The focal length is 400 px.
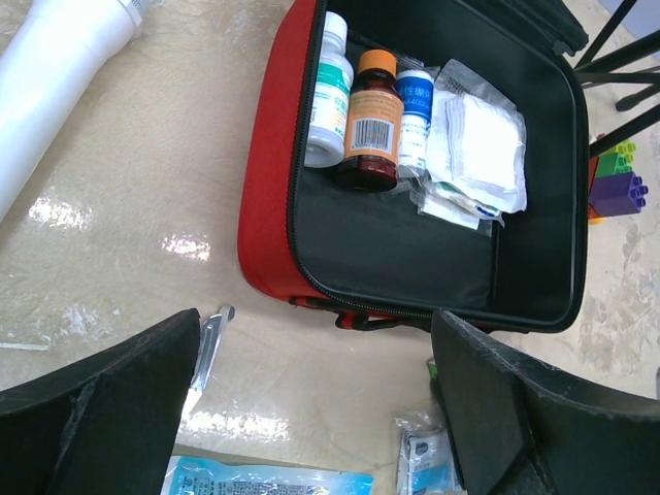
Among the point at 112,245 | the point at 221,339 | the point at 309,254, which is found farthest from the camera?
the point at 309,254

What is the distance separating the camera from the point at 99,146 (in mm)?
232

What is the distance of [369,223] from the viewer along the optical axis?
1.032ft

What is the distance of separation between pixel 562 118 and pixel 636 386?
0.37 metres

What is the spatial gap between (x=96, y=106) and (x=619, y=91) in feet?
2.07

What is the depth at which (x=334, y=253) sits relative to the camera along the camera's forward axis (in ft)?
0.98

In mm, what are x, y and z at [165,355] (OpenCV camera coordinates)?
(-49, 30, 115)

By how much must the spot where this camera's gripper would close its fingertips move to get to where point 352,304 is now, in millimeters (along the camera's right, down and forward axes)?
(16, 3, 59)

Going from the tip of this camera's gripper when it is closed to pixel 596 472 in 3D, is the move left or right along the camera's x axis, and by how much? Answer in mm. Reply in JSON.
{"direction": "right", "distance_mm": 46}

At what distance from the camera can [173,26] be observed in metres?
0.26

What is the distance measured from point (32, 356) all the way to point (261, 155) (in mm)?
164

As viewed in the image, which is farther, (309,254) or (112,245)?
(309,254)

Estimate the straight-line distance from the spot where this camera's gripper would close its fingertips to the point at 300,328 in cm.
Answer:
14.0

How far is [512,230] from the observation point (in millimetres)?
368

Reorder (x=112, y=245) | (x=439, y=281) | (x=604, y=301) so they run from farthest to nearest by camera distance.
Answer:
(x=604, y=301)
(x=439, y=281)
(x=112, y=245)

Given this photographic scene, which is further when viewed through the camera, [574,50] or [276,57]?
[574,50]

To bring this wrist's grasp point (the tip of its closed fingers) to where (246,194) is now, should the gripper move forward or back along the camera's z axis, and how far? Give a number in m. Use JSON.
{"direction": "forward", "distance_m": 0.108}

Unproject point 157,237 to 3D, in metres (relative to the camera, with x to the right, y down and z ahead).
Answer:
(-0.109, -0.008, 0.243)

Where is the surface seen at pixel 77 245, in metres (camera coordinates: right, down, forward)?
(-0.144, -0.003, 0.222)

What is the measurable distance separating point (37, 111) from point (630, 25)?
2.485 feet

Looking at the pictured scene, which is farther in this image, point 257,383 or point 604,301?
point 604,301

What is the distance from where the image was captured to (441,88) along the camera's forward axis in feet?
1.12

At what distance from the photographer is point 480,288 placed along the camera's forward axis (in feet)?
1.20

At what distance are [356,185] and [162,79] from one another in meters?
0.15

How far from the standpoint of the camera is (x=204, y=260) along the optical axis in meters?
0.26

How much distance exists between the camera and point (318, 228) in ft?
0.96

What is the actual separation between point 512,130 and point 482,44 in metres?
0.08
